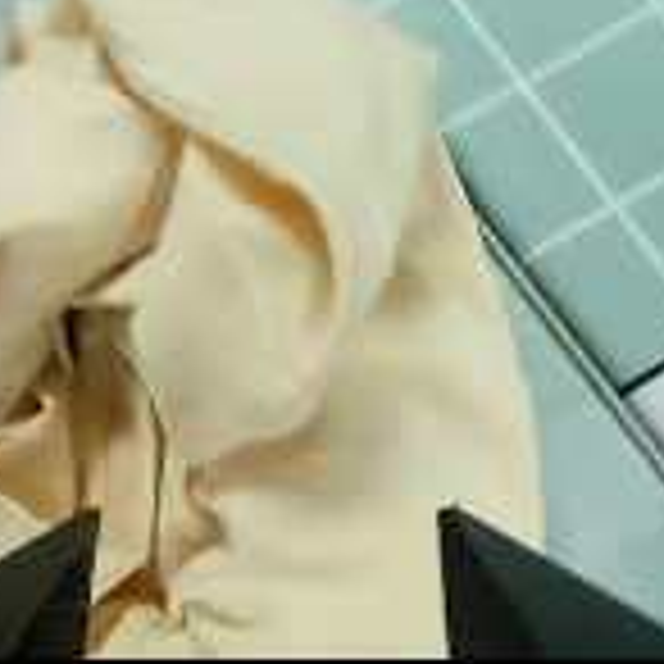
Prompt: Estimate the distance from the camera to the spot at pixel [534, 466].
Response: Maybe 305 mm.

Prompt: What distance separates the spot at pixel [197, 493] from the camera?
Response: It's 305 mm away.

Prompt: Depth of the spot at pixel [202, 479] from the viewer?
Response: Looks like 308 mm.

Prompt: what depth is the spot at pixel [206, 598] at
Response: About 300 mm.

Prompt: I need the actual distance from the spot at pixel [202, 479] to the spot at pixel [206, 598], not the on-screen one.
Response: About 34 mm apart.

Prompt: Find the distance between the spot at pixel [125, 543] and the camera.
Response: 305 mm or so.

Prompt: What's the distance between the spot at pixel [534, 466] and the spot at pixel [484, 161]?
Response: Just about 98 mm.

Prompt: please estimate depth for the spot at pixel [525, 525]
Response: 302 mm.

